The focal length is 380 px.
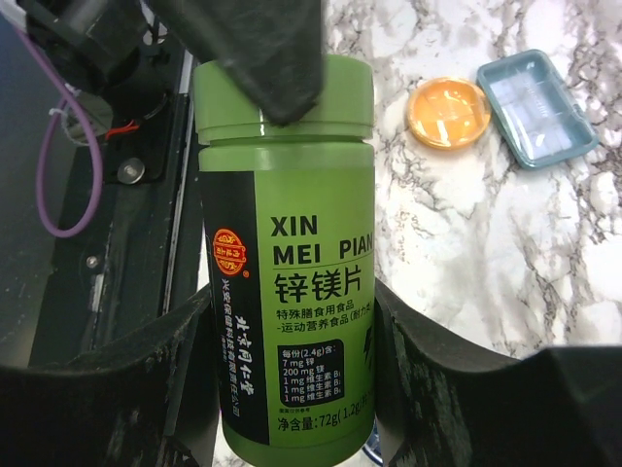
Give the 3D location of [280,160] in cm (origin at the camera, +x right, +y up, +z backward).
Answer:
(-0.7, 1.7, -8.6)

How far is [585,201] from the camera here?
32.9 cm

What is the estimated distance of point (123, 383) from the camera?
6.2 cm

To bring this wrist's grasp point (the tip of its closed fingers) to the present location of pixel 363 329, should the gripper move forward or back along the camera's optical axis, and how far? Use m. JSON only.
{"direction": "back", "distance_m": 0.045}

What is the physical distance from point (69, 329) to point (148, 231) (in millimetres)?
118

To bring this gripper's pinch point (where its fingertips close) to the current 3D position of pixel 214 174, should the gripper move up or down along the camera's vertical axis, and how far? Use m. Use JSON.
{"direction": "up", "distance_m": 0.034}

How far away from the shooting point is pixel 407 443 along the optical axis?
8.4 cm

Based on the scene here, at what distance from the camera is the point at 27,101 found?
18.07 inches

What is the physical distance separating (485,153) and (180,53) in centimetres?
35.4

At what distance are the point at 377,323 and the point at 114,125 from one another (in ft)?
1.37

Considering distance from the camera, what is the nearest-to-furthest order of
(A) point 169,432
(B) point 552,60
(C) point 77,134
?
(A) point 169,432 < (B) point 552,60 < (C) point 77,134

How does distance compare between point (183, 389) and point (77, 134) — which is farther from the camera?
point (77, 134)

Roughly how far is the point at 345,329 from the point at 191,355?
0.129 ft

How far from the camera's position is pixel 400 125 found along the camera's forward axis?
0.38 m

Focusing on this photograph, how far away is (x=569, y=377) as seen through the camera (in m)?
0.04

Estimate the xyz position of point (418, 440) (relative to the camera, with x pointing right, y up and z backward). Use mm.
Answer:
(21, -40, -75)

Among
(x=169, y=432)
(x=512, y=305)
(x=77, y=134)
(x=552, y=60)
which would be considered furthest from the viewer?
(x=77, y=134)

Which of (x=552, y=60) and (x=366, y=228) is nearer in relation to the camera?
(x=366, y=228)

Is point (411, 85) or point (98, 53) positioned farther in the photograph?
point (411, 85)

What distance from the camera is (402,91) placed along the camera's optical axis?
0.39 m

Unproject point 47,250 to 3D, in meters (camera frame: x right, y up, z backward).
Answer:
(-0.276, -0.015, -0.391)

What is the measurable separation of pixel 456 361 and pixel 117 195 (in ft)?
1.35

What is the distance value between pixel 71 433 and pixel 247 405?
5.2 cm

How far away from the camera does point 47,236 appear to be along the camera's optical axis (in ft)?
1.30

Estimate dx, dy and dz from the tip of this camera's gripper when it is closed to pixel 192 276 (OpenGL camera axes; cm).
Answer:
(-10.9, -2.0, -21.5)

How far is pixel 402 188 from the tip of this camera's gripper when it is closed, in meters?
0.24

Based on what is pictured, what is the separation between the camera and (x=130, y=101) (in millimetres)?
386
